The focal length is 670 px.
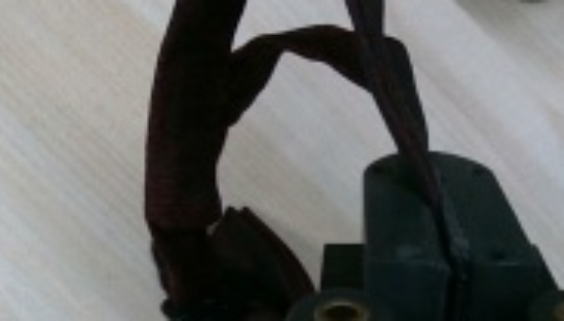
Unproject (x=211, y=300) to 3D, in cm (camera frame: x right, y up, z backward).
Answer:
(-1.8, -3.8, -18.3)

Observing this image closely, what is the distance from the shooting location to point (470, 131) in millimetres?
201

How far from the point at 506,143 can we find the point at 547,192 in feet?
0.065

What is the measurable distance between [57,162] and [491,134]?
4.99 inches

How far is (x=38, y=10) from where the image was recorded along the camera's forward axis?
0.199 metres

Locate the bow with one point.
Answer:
(226, 266)

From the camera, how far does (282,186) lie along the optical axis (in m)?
0.196

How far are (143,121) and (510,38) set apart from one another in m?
0.115

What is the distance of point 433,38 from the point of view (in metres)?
0.205

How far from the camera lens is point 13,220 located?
190 millimetres

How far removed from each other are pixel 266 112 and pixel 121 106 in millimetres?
41

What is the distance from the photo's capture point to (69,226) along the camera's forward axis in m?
0.191

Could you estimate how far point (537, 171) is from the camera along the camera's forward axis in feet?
0.659

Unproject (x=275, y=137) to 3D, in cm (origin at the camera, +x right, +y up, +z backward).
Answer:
(-0.1, 0.7, -19.8)

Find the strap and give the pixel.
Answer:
(198, 60)

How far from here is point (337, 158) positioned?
19.8cm
